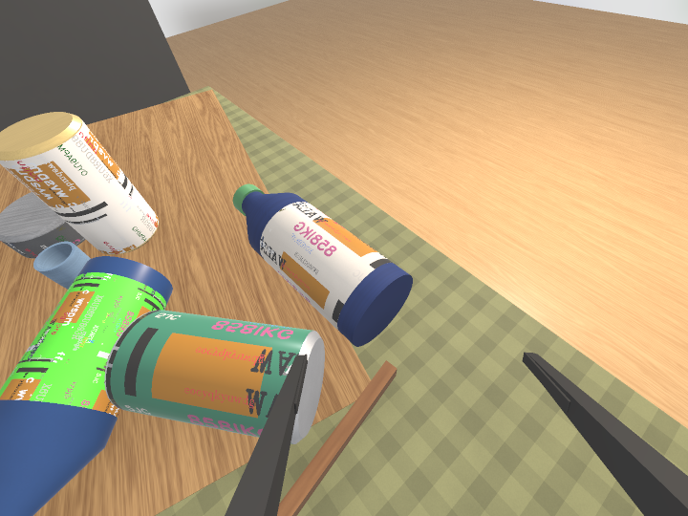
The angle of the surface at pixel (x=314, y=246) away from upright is 76 deg.
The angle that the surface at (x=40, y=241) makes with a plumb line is 1 deg.
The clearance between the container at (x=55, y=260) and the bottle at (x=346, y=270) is 14.7 centimeters.
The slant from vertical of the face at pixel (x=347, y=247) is 75 deg.
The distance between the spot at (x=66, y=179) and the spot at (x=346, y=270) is 24.1 centimeters.
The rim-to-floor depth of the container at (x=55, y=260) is 2.8 centimeters.
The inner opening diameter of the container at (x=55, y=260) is 2.9 centimeters.
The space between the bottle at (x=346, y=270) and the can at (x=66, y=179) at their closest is 9.7 centimeters.
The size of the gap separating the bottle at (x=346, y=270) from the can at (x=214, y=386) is 1.3 centimeters.
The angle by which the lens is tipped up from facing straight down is 38 deg.
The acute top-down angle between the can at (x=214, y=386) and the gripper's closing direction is 10 deg.
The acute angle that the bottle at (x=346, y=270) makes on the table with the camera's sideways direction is 46 deg.
